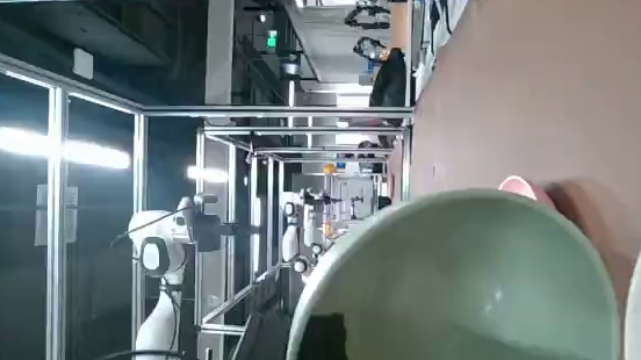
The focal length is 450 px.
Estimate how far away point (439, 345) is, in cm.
18.3
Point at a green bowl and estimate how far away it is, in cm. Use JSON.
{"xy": [475, 295], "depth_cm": 17.9}
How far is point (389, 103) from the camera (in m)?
2.428
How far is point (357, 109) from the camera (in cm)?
181.3
